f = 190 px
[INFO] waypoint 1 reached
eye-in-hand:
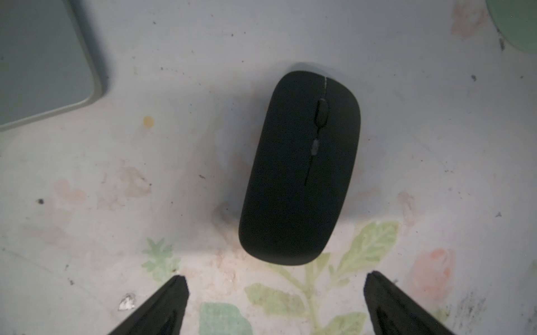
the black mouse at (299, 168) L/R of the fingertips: right
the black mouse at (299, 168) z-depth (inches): 4.2
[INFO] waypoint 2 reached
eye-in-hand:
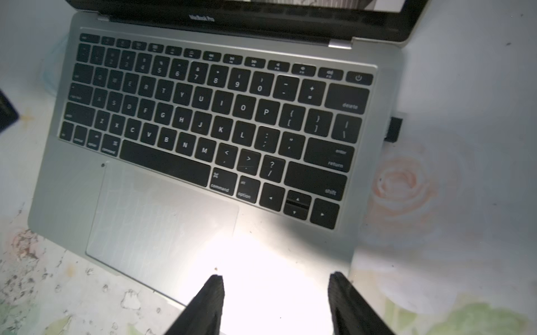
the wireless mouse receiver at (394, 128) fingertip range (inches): 4.6
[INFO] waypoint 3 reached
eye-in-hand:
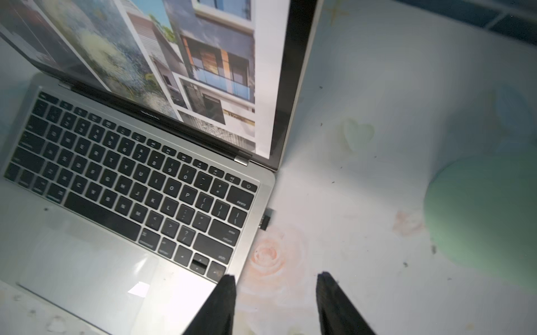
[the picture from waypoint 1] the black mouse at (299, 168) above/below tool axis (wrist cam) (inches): 1.7 up
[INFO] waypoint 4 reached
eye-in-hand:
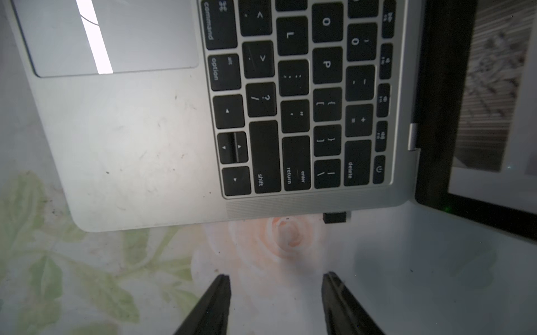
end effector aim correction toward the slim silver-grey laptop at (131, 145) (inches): 3.3 to the left and 2.1 up
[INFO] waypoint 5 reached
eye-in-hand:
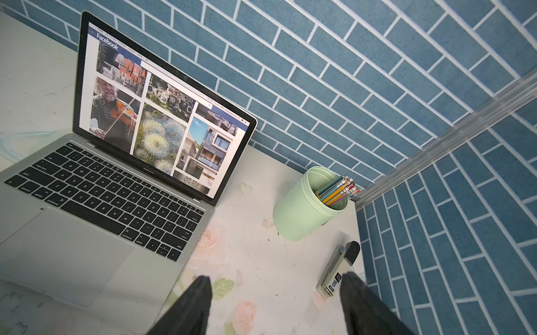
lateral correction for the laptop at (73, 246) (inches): 11.9 to the left
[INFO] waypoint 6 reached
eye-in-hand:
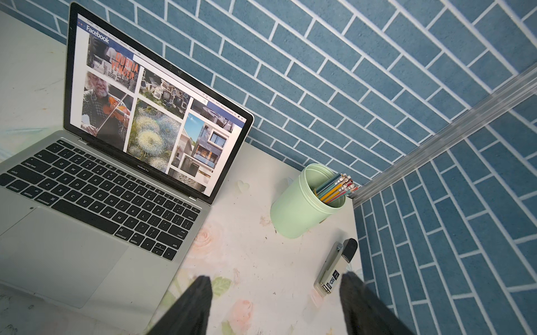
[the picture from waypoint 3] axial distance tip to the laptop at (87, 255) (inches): 3.2
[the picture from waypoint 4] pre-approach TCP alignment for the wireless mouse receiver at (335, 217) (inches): 1.7 to the right and 0.2 up
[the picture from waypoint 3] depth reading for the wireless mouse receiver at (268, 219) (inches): 7.9
